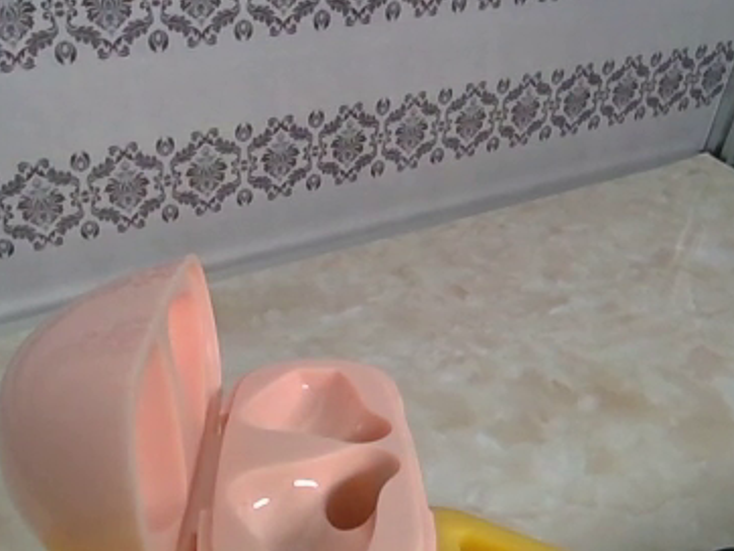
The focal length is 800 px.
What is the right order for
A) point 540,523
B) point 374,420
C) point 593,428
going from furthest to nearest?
point 593,428 → point 540,523 → point 374,420

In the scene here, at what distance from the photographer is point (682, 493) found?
0.48 meters

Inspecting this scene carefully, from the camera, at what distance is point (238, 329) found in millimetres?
556

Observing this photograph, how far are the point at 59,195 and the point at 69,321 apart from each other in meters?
0.50

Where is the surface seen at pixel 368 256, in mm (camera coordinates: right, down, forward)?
(0, -16, 638)

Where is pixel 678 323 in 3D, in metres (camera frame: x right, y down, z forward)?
(0.229, 0.035, 0.604)

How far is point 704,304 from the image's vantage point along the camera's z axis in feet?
2.05

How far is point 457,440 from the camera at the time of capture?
1.620ft

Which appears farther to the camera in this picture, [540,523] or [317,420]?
[540,523]

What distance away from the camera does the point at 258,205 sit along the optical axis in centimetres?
62.7

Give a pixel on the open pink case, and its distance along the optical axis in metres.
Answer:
(301, 525), 0.077 metres

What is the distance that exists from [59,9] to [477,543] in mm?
475

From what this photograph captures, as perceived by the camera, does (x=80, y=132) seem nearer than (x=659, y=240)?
Yes

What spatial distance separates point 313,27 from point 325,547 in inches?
20.78

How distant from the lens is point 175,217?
0.59m

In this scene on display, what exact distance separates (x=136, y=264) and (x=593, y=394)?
34.1cm

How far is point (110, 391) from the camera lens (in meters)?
0.06

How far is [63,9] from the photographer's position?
18.46 inches
